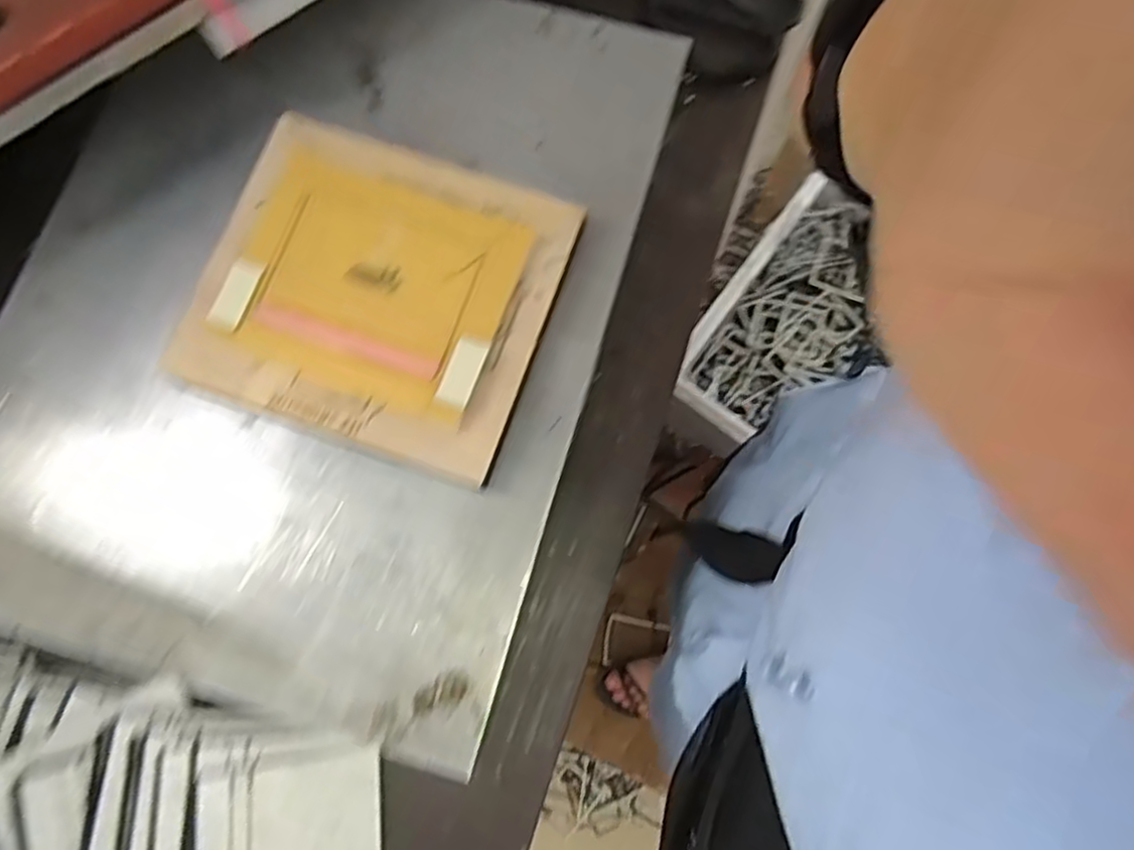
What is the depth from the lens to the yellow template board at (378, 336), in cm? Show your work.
Edge pixels: (222, 234), (537, 347)
Real span parallel to the image plane ≈ 17.5 cm
Span in pixels = √((537 − 222)² + (347 − 234)²) = 335 px
Focal length ≈ 720 px
Distance = focal length × real span / span in pixels = 720 × 17.5 / 335 = 37.6 cm
